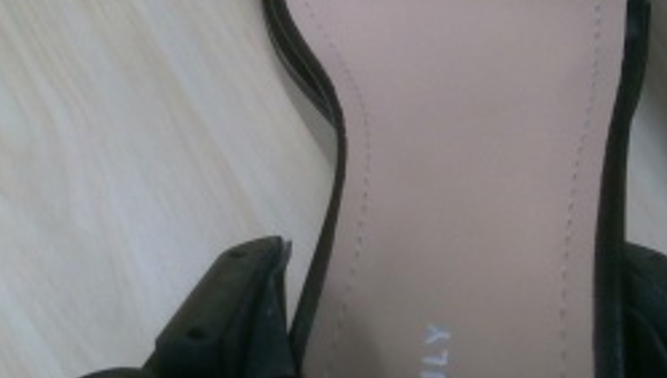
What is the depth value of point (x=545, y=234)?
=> approx. 8.8 cm
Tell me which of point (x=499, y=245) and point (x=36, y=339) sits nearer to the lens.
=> point (x=499, y=245)
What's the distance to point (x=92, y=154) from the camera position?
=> approx. 16.3 cm
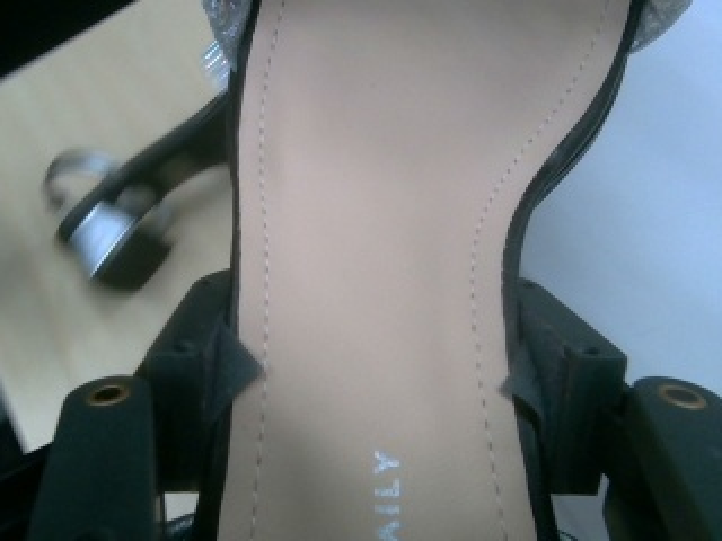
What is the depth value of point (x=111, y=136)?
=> approx. 40.6 cm
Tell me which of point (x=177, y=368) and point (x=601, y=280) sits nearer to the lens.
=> point (x=177, y=368)
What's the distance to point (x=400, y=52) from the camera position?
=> approx. 9.4 cm
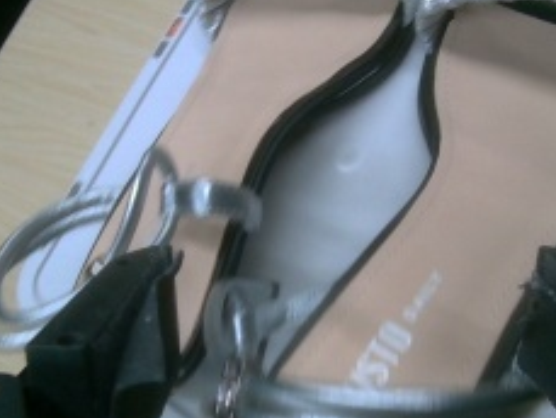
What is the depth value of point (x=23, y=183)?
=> approx. 53.5 cm
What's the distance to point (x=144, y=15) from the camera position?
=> approx. 54.2 cm
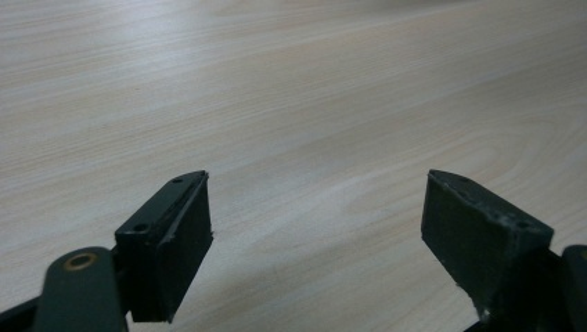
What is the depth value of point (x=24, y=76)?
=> approx. 17.6 cm
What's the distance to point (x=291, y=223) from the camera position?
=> approx. 14.4 cm
